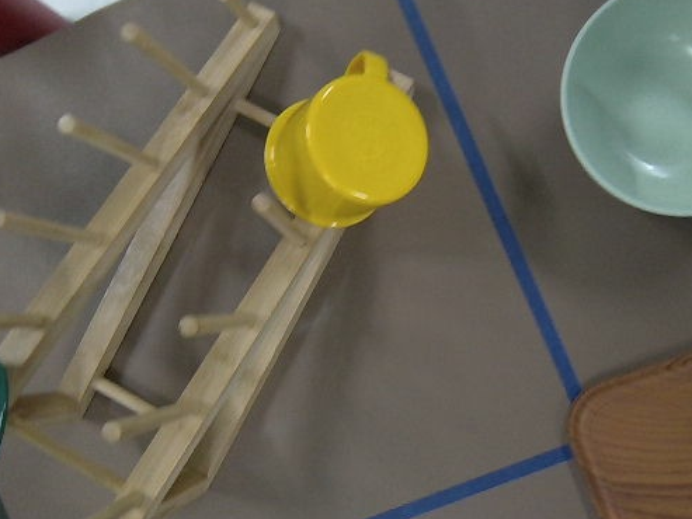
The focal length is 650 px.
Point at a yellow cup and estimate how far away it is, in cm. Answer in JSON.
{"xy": [347, 140], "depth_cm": 32.1}
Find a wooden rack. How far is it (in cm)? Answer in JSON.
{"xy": [226, 372], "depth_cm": 36.2}
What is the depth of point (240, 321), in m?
0.346
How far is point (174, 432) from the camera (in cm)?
35.3
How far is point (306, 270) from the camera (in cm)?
41.6
